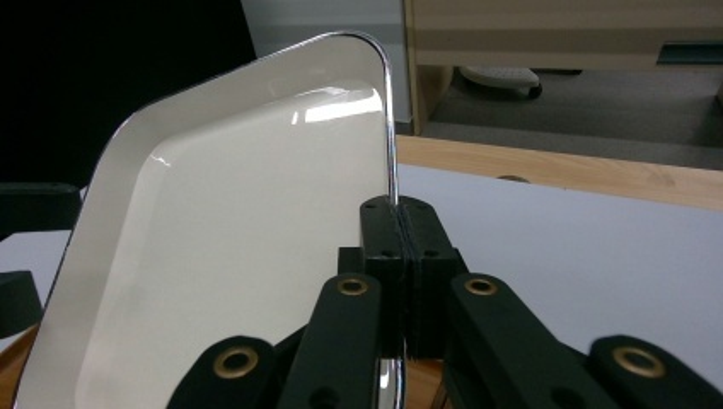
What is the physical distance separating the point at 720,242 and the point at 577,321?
0.151 m

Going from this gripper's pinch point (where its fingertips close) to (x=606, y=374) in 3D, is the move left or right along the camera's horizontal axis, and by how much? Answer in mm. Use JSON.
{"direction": "right", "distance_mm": 25}

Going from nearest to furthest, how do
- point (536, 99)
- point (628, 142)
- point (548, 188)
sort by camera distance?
point (548, 188), point (628, 142), point (536, 99)

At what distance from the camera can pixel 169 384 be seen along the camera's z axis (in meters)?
0.168

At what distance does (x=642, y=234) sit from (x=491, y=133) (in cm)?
132.3

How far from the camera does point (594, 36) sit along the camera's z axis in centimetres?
114.1

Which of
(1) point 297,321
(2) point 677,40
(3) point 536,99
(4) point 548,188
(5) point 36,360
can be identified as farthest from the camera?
(3) point 536,99

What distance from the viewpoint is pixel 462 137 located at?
1573mm

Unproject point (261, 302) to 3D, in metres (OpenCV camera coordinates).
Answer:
(-0.044, 0.044, 0.165)

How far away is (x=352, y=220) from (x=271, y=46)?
167.8cm

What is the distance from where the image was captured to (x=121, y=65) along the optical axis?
1.023 meters

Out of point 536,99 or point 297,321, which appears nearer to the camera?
point 297,321

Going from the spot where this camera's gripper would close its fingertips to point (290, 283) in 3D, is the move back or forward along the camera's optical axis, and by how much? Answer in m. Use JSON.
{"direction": "forward", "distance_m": 0.050}

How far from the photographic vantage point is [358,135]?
0.584ft

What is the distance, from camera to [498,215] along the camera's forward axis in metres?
0.362

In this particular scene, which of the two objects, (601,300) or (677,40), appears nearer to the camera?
(601,300)

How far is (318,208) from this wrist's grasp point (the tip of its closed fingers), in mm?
66

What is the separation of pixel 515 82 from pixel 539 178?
149.1 cm

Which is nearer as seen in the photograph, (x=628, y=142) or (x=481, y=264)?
(x=481, y=264)

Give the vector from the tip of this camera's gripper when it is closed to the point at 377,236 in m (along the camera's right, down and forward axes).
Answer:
(-0.005, 0.001, -0.027)

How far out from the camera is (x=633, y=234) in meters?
0.320

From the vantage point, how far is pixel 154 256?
20.3 centimetres

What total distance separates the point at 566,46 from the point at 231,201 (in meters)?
1.346

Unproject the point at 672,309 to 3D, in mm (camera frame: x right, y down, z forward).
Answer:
(226, 76, 265)

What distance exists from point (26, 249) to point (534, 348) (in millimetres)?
568

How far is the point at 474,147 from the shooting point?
49.0 centimetres

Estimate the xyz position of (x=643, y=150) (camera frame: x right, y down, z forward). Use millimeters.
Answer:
(1028, -194, 1330)
